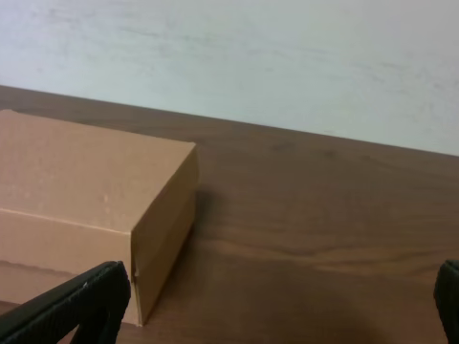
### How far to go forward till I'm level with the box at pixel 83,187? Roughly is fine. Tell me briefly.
Approximately 5 inches.

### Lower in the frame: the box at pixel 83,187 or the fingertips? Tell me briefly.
The fingertips are lower in the frame.

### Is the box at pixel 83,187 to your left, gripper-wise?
Yes

